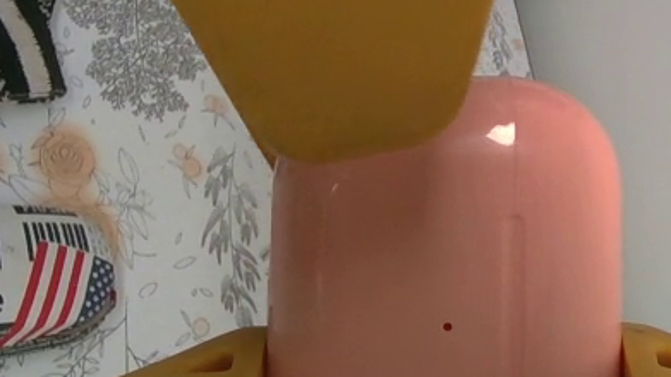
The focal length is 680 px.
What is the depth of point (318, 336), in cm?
7.7
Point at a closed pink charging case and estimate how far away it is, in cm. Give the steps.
Position in the image: (447, 311)
Edge pixels: (270, 305), (620, 305)
Span in pixels = 620 - 270 = 350 px
Actual span ≈ 4.2 cm
Depth = focal length · actual span / span in pixels = 680 · 4.2 / 350 = 8.2 cm
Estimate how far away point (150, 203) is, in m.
0.360
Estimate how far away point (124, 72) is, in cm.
38.1
